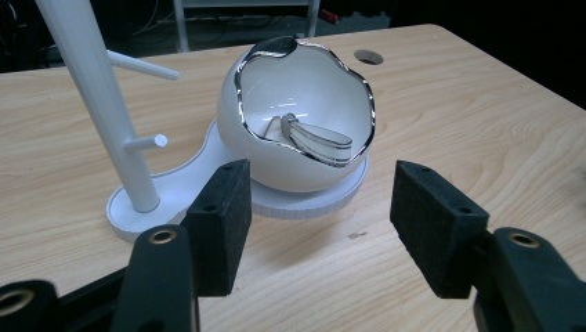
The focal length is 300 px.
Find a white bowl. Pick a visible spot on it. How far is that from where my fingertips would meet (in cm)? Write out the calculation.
Where the fingertips would meet: pixel (318, 186), depth ≈ 11.4 cm
White bowl: pixel (288, 78), depth ≈ 28.8 cm
Forward = object depth - fingertip depth = 28.8 - 11.4 = 17.4 cm
Right of the fingertips ≈ -1.4 cm
Down from the fingertips ≈ -9.2 cm
Total distance = √(forward² + right² + down²) = √(17.4² + (-1.4)² + (-9.2)²) = 19.7 cm
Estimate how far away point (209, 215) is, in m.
0.069
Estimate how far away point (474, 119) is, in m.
0.410
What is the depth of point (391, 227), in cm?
27.4
